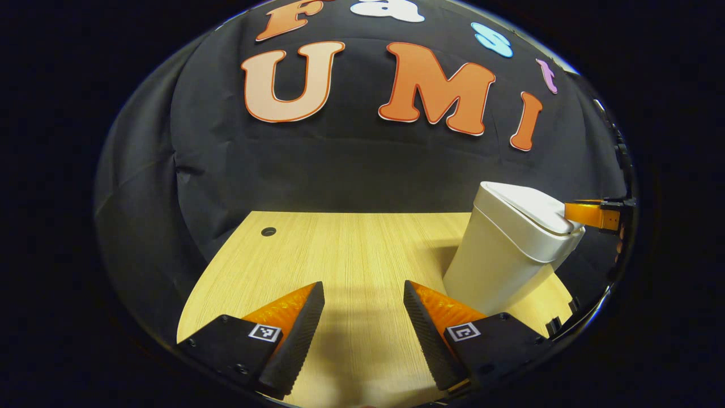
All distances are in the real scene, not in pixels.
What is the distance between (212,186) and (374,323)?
2.022ft

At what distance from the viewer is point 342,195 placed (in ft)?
1.979

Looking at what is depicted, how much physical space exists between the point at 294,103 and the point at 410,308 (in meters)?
0.528

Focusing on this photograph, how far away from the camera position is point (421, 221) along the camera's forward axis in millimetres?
658

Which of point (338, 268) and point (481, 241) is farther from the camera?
point (338, 268)

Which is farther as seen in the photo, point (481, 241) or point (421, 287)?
point (481, 241)

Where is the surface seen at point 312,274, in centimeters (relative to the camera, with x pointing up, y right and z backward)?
(-19.5, -12.8, -42.5)

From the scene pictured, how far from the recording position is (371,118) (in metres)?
0.436

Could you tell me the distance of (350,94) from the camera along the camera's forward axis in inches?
15.17

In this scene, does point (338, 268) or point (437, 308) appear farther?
point (338, 268)

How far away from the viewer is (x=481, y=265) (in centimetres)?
26.8

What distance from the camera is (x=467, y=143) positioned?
19.45 inches

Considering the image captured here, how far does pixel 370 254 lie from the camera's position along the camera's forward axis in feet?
1.686

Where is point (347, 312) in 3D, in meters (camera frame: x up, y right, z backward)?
(-0.263, -0.033, -0.338)

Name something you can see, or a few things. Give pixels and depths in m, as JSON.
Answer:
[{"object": "wooden desktop", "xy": [351, 254], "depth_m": 0.506}, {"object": "white garbage bin", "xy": [504, 254], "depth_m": 0.208}]

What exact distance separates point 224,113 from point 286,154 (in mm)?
265

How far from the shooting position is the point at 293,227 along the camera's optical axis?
1.872ft

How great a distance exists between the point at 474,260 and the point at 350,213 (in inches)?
18.17
